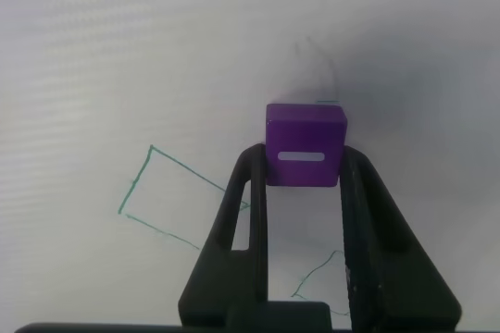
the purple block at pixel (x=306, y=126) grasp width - 0.029 metres
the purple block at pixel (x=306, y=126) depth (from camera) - 0.108 metres
